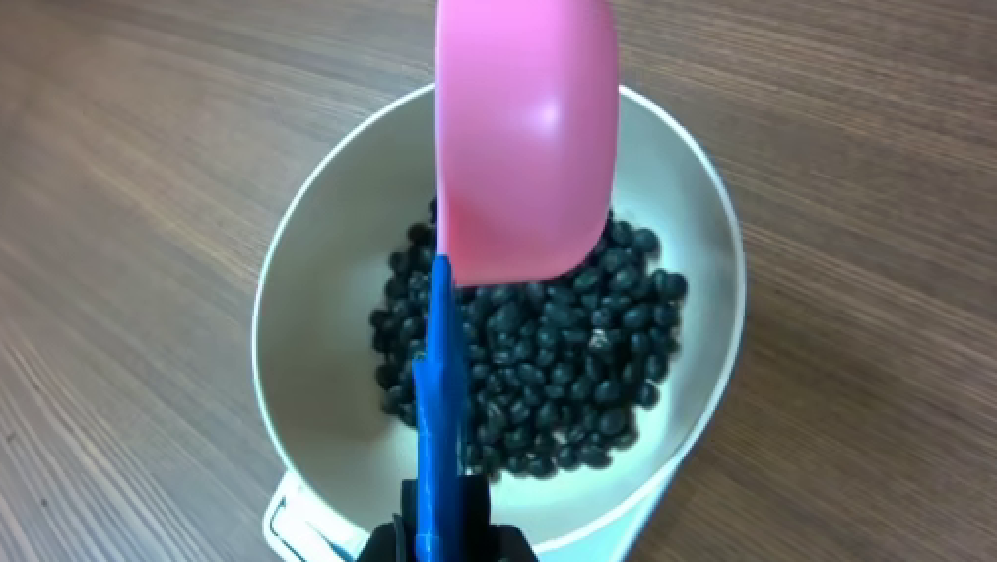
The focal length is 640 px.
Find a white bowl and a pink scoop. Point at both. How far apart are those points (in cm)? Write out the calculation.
White bowl: at (347, 448), depth: about 24.0 cm
Pink scoop: at (527, 34), depth: about 11.5 cm
Difference across the image: about 11.3 cm
Depth difference = 24.0 - 11.5 = 12.5 cm
Straight-line distance = sqrt(difference across the image^2 + depth difference^2) = sqrt(11.3^2 + 12.5^2) = 16.9 cm
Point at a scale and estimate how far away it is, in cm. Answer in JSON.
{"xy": [316, 541], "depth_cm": 30.0}
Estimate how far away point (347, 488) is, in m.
0.22
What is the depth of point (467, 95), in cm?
11.7
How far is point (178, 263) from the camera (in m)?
0.41
